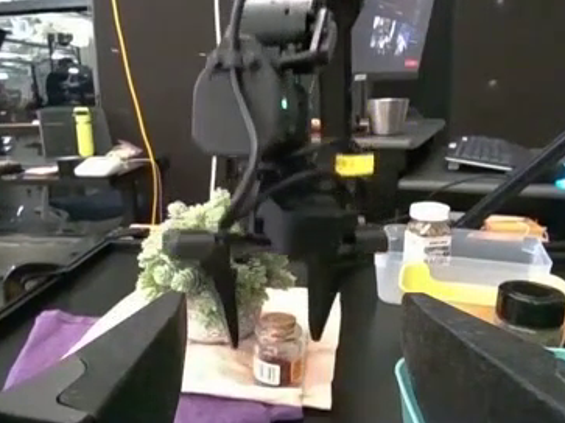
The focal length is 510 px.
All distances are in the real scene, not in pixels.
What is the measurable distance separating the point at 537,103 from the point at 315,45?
220.2cm

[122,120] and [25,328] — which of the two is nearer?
[25,328]

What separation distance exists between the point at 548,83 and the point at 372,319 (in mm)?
2082

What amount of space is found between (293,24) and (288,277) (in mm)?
235

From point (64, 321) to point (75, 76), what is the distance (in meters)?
3.205

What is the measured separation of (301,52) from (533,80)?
7.197ft

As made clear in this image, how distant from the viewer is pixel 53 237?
3.397m

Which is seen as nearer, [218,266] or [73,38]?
[218,266]

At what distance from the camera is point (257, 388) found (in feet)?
1.372

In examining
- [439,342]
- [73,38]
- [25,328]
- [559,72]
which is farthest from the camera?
[73,38]

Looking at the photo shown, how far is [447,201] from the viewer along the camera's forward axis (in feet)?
3.332

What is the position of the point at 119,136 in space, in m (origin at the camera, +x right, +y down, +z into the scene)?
(-0.940, -0.432, 2.826)

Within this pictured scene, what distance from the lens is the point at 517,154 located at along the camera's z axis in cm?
122.2

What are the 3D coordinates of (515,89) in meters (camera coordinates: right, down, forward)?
(0.985, -0.518, 2.259)

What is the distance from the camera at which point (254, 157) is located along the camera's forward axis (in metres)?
0.320

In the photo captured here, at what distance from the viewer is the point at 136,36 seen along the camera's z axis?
8.726ft

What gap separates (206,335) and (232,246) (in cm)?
12.6

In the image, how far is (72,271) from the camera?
676 millimetres

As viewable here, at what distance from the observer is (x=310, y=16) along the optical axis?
379mm

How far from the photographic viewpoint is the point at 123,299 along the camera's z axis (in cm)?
61.2

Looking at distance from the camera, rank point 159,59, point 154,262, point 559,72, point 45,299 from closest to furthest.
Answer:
point 154,262, point 45,299, point 559,72, point 159,59

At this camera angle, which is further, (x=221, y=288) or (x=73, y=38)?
(x=73, y=38)

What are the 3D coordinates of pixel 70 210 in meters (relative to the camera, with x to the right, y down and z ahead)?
(-1.370, -0.005, 3.138)
